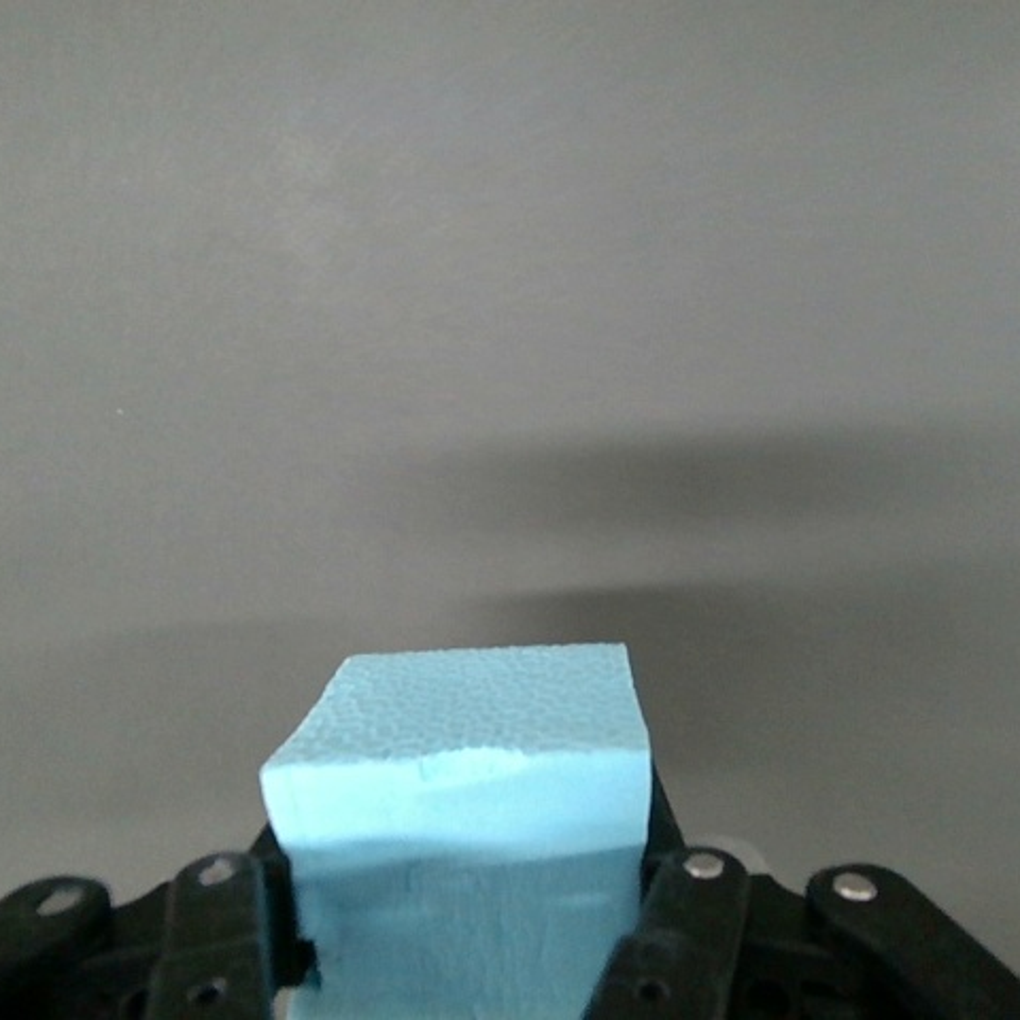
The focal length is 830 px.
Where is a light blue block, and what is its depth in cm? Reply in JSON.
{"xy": [460, 795], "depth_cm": 12.7}
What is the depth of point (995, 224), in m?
0.260
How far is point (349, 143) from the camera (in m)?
0.254
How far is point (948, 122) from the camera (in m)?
0.253
